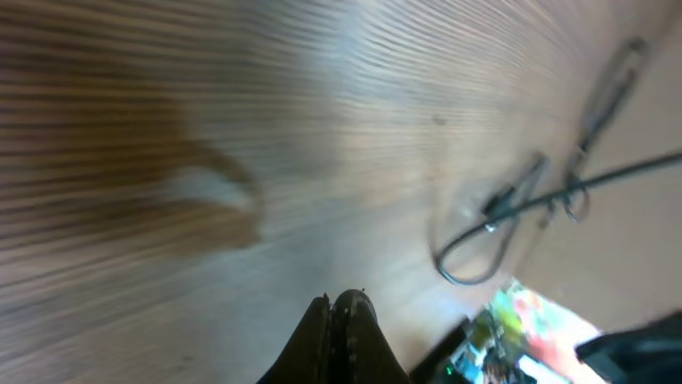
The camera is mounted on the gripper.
deeper of the spot at x=325, y=251 and the spot at x=164, y=53: The spot at x=325, y=251
the spot at x=400, y=49 depth value: 5.0 in
camera depth of the spot at x=654, y=292: 30.3 in
dist the spot at x=17, y=273 to the spot at x=159, y=264: 1.2 in
